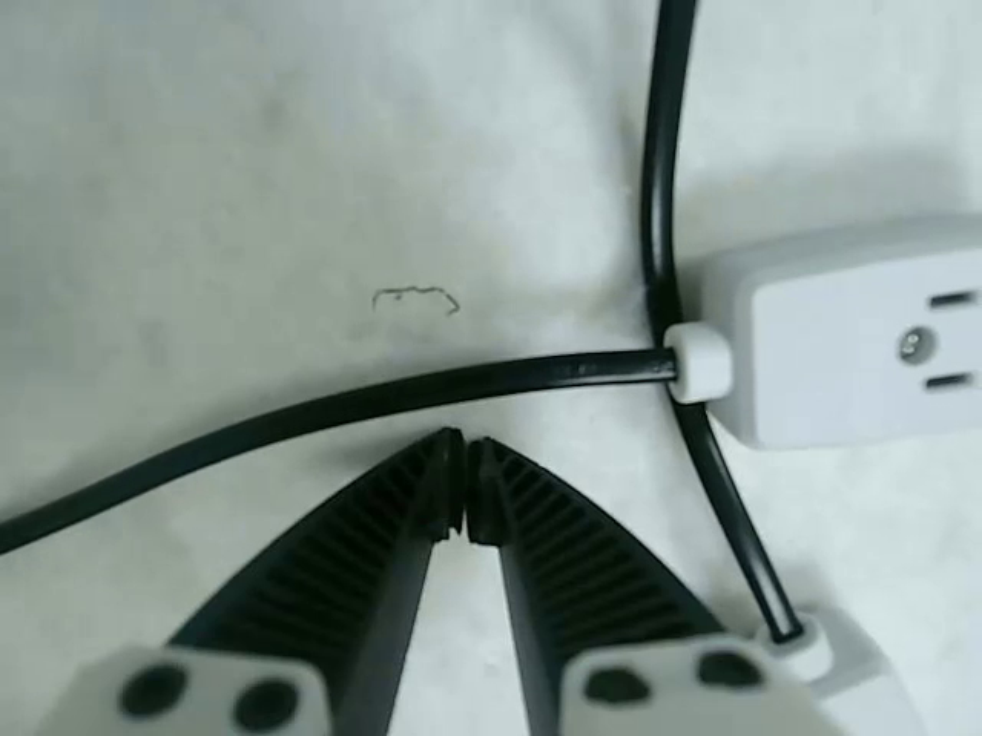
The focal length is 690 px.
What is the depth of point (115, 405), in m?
0.117
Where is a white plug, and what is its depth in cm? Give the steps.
Position in the image: (850, 325)
Edges: (837, 231), (858, 440)
Apparent size = √((858 − 837)² + (440 − 231)²) = 210 px
Physical size ≈ 3.2 cm
Distance = focal length × physical size / apparent size = 690 × 3.2 / 210 = 10.5 cm
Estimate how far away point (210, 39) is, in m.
0.101
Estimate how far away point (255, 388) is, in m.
0.117
